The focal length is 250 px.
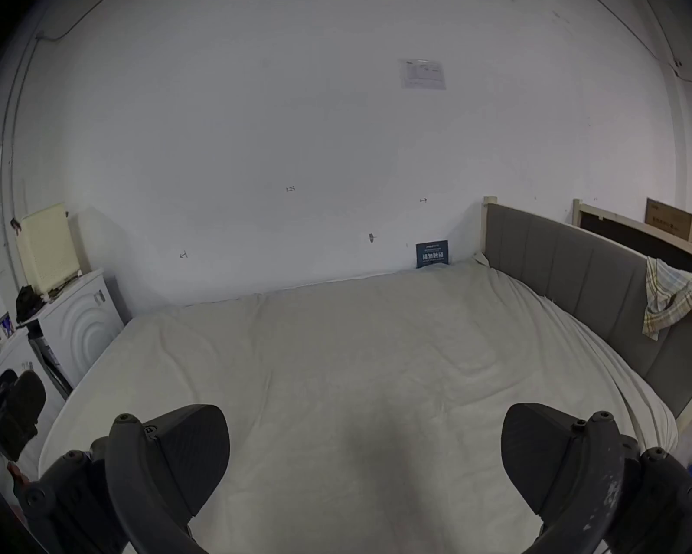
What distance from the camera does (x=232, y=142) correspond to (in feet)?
3.11

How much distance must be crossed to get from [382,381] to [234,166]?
1.06 m

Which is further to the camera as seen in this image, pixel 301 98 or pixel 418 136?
pixel 418 136

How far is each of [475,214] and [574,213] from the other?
85.5 centimetres

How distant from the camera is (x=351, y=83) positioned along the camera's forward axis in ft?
2.90

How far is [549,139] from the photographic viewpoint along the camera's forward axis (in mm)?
971

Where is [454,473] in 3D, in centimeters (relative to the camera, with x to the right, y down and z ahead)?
(18.8, 35.4, 31.9)

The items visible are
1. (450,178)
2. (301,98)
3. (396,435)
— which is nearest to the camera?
(396,435)

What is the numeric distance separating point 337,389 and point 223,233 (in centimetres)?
92.9

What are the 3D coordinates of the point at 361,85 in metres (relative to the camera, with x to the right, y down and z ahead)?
(0.050, -0.860, 0.889)

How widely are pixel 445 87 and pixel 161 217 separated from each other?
61.10 inches

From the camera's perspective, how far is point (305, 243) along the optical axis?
1.15 meters

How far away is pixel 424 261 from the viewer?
1.23m

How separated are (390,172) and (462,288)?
0.61 m

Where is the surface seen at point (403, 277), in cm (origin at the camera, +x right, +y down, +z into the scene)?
(26.2, 0.1, 110.3)

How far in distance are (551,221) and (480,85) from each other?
2.723 feet

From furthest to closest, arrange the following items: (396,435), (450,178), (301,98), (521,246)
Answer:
1. (450,178)
2. (301,98)
3. (521,246)
4. (396,435)

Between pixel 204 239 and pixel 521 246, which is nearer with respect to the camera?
pixel 521 246

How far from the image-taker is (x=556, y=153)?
100.3cm

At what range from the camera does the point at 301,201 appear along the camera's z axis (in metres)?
1.08

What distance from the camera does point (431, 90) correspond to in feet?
2.95

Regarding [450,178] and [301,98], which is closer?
[301,98]

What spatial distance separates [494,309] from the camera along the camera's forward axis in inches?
28.42
